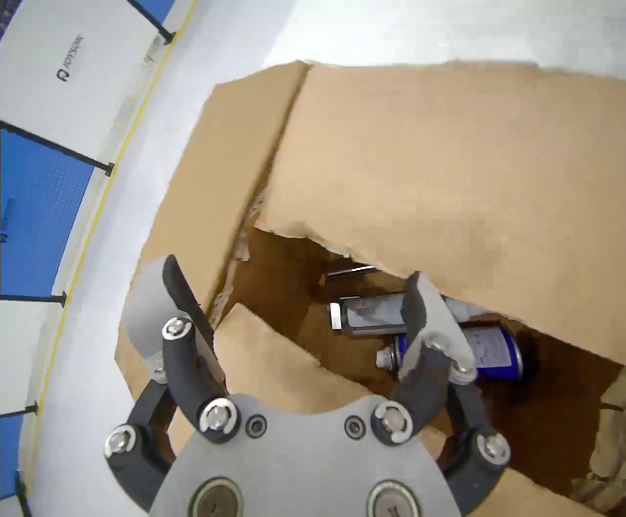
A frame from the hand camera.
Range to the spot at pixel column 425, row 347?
In camera coordinates, the spot at pixel column 425, row 347 has a depth of 0.084 meters.
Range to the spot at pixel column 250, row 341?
In camera coordinates, the spot at pixel column 250, row 341 has a depth of 0.165 meters.
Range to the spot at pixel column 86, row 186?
In camera coordinates, the spot at pixel column 86, row 186 has a depth of 2.099 meters.
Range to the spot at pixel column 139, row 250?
In camera coordinates, the spot at pixel column 139, row 250 has a depth of 1.693 meters.
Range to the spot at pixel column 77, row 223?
In camera coordinates, the spot at pixel column 77, row 223 has a depth of 2.139 meters.
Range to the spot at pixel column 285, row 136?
In camera coordinates, the spot at pixel column 285, row 136 has a depth of 0.167 meters.
